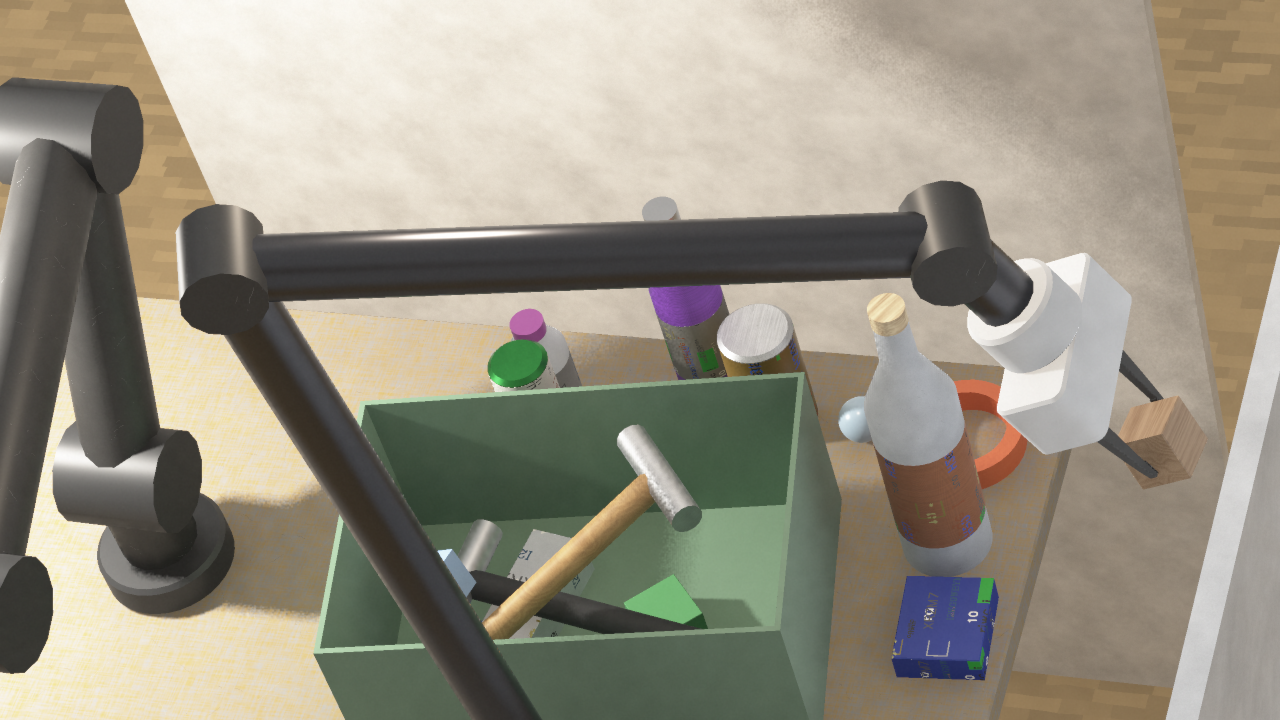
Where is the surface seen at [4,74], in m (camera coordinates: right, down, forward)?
(-0.862, -0.387, 5.284)

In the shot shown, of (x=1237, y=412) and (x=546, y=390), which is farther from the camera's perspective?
(x=1237, y=412)

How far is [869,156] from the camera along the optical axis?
366.7 centimetres

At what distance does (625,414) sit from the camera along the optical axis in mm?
3239

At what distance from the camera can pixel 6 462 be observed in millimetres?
2968

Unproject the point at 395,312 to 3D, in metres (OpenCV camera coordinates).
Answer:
(-0.256, -0.050, 4.079)

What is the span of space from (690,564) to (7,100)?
688 millimetres

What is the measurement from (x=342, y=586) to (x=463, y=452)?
0.625ft

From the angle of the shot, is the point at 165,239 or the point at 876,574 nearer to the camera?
the point at 876,574

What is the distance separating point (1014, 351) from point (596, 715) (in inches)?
24.33

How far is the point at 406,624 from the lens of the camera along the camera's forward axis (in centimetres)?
331.9

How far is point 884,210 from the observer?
12.214ft

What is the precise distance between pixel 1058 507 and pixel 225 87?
3.136ft

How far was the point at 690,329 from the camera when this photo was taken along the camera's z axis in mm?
3318

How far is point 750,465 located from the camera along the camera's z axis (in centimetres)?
327.5

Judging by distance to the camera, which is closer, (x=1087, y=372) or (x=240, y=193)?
(x=1087, y=372)

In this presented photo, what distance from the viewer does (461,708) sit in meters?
3.142
